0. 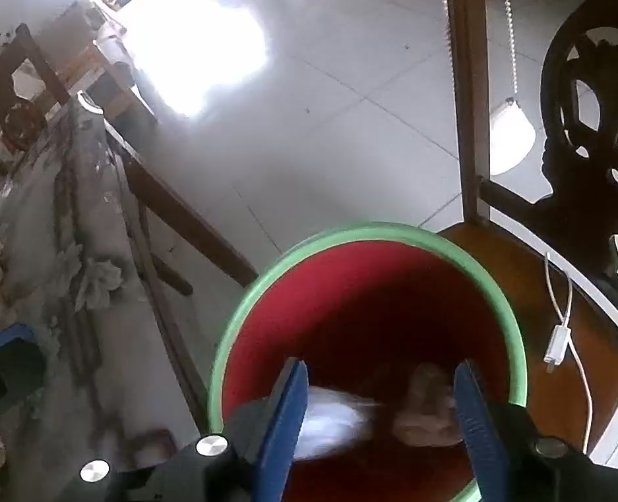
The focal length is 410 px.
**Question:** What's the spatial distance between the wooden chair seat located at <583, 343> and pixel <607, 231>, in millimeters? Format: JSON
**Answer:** {"value_mm": 168}

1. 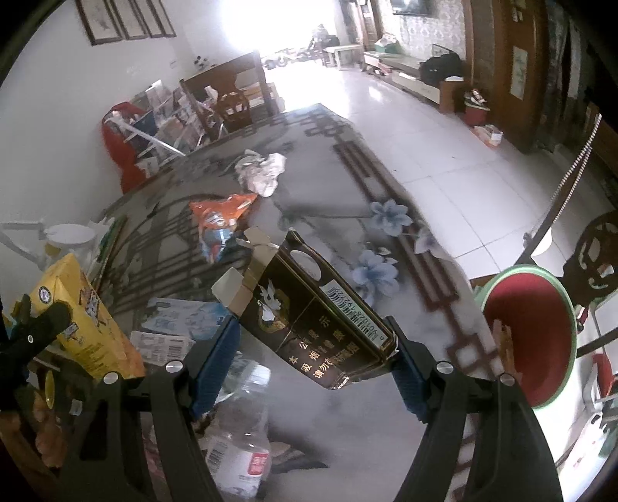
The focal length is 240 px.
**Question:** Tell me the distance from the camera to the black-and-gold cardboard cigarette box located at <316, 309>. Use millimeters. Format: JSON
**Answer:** {"value_mm": 91}

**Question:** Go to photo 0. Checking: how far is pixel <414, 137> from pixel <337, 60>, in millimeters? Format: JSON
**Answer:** {"value_mm": 664}

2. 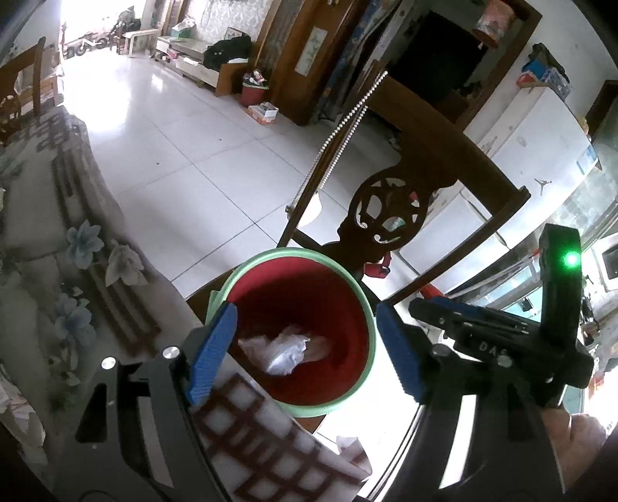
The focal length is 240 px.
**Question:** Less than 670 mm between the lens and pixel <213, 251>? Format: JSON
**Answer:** {"value": false}

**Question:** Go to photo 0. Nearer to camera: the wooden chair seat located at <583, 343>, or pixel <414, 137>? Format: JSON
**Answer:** {"value": "wooden chair seat located at <583, 343>"}

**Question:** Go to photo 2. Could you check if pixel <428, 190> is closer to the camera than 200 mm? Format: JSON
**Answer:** {"value": false}

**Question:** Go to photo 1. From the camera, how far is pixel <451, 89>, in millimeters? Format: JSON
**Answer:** {"value_mm": 1536}

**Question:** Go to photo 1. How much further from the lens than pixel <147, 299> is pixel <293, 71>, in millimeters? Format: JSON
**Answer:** {"value_mm": 3339}

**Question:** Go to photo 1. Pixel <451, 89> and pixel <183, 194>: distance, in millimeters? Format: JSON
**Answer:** {"value_mm": 2486}

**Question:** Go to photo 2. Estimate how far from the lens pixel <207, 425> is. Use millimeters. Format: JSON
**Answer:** {"value_mm": 141}

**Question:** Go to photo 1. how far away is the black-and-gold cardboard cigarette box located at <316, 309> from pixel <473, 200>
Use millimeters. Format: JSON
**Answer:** {"value_mm": 1520}

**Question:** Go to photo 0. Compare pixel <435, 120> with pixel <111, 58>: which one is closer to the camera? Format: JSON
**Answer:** {"value": "pixel <435, 120>"}

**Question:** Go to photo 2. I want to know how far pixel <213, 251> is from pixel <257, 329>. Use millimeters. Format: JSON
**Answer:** {"value_mm": 701}

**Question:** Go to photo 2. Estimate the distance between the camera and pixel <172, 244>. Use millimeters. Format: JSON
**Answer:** {"value_mm": 987}

